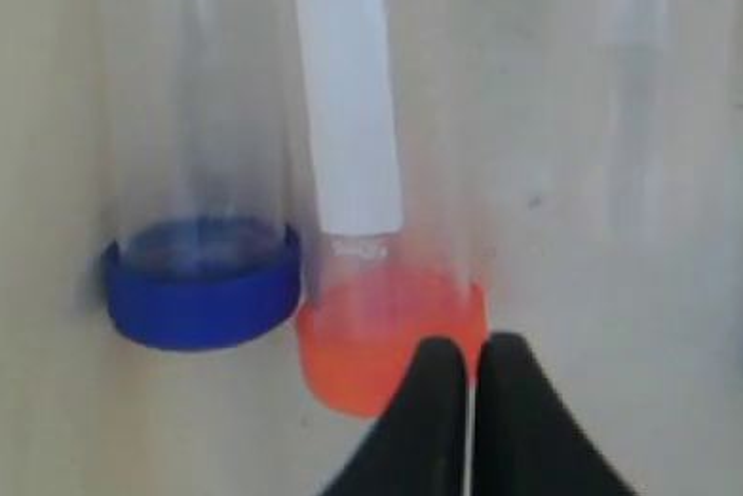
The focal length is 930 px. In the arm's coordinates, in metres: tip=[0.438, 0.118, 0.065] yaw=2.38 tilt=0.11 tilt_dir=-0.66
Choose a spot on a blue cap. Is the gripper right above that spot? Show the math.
Blue cap: at (208, 282)
Going straight down, the gripper lands at: (507, 207)
Gap right in the picture ≈ -0.050 m
Gap up in the picture ≈ -0.007 m
Picture right, in the arm's axes = (cos(yaw), sin(yaw)) = (cos(2.38), sin(2.38)) = (-0.724, 0.690)
Picture up, in the arm's axes = (-sin(yaw), cos(yaw)) = (-0.690, -0.724)
Move = gap right × picture right + gap up × picture up = -0.050 × (-0.724, 0.690) + (-0.007) × (-0.690, -0.724) = (0.041, -0.029) m
Goal = tip + move = (0.438, 0.118) + (0.041, -0.029) = (0.479, 0.089) m
Distance to move = √(0.041² + (-0.029)²) = 0.050 m
Lined up (within 0.02 m)? 0.050 ≥ 0.02, so no
